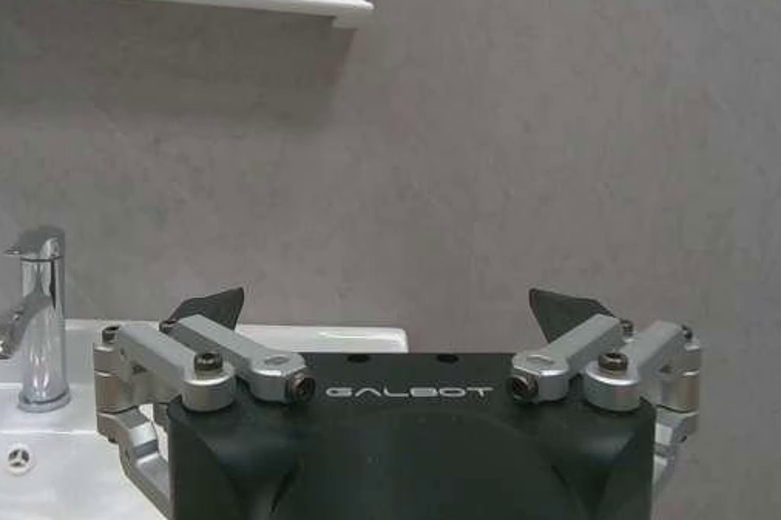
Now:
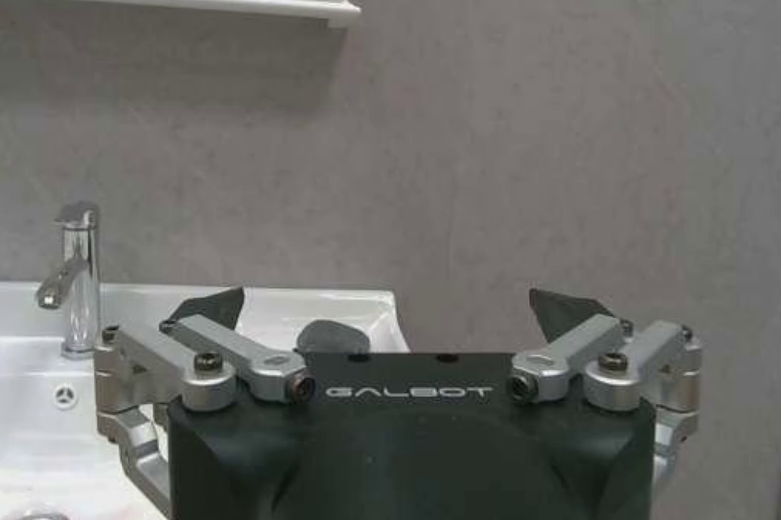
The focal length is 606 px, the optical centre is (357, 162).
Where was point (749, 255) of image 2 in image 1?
out of view
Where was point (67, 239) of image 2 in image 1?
[26, 272]
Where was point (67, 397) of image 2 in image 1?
[21, 460]
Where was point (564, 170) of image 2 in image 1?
[597, 191]
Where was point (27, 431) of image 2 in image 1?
out of view
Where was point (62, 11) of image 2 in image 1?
[26, 6]
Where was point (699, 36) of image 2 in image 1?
[749, 41]
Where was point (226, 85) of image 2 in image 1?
[215, 93]
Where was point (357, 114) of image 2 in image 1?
[365, 127]
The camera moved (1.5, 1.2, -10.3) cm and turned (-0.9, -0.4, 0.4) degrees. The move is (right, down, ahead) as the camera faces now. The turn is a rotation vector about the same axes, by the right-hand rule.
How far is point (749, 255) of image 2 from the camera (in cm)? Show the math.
Same point in image 1: out of view, so can't triangulate
Estimated depth ≈ 92.7 cm
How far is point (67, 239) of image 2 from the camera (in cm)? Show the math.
Same point in image 1: (26, 272)
Lens distortion: small
Without the rotation = (26, 272) rotated by (0.9, 0.4, -0.4) degrees = (33, 264)
Parallax in x = 33 − 67 = -34 px
Pixels from centre = 33 − 357 = -324 px
Depth = (focal length × move right − pixels from centre × move ahead) / parallax = (606 × 1.5 − (-324) × (-10.3)) / (-34) = (909 − 3337.2) / (-34) = -2428.2 / (-34) = 71.4 cm
